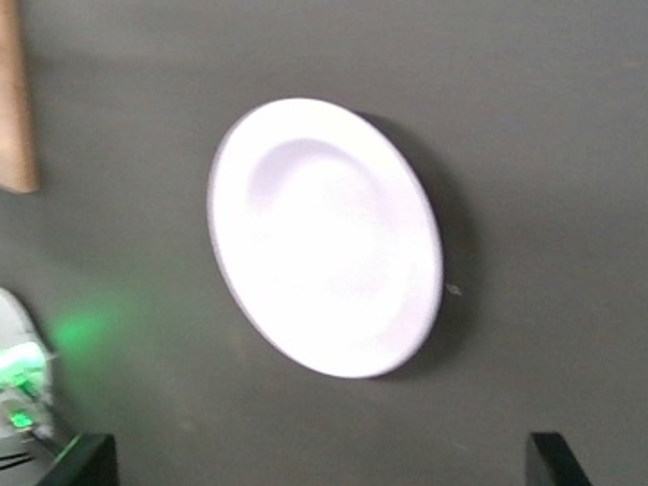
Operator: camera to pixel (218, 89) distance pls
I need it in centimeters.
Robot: 59.7 cm
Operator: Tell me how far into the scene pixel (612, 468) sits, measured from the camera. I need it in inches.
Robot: 18.3 in
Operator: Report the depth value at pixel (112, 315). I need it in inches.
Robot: 31.9 in
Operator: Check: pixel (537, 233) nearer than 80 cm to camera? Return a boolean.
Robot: True
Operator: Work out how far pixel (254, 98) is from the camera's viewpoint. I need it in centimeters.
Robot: 57.4 cm
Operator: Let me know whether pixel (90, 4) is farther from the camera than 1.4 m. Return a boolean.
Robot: False
